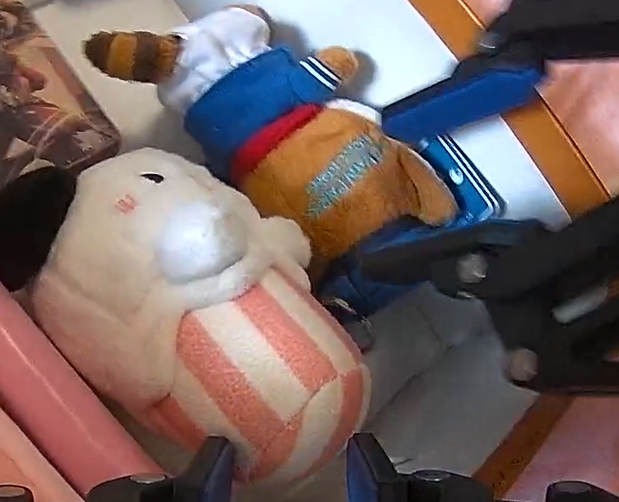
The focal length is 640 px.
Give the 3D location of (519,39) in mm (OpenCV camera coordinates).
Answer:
(55, -56, 156)

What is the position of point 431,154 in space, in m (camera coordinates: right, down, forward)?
(0.043, -0.034, 0.222)

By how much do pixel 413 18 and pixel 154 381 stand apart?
14.3cm

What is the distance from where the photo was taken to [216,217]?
0.162 m

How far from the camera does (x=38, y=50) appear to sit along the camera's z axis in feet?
0.718

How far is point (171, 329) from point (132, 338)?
1.1 centimetres

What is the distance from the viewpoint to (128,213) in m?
0.163

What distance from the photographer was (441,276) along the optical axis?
15.7 cm

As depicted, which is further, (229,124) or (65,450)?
(229,124)

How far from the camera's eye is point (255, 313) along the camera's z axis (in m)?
0.160

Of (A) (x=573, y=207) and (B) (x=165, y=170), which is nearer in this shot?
(B) (x=165, y=170)

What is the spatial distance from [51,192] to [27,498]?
96mm

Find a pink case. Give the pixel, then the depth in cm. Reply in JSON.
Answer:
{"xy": [8, 343], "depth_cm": 13.0}

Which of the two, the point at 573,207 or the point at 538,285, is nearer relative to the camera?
the point at 538,285

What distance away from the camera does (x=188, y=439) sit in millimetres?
158

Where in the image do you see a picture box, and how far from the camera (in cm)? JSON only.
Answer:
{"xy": [8, 67], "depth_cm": 21.0}

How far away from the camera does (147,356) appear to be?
0.156 m

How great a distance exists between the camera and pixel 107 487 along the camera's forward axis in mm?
94

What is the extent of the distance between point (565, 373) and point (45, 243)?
0.130m

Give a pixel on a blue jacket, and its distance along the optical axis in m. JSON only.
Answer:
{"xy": [244, 101], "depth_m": 0.211}
